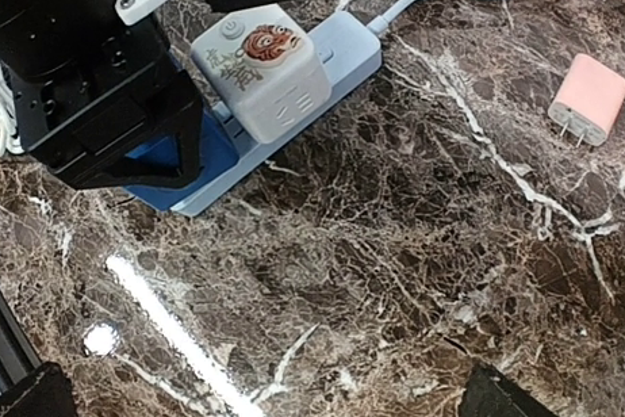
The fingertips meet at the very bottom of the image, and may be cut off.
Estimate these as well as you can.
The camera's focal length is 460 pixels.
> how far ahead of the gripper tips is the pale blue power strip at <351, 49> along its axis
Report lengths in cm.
23.1 cm
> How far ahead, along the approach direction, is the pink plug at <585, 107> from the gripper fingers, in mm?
165 mm
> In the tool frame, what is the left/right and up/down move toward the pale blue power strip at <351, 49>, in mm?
right by 53 mm, up by 28 mm
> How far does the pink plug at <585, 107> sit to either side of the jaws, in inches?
right by 7.6 in
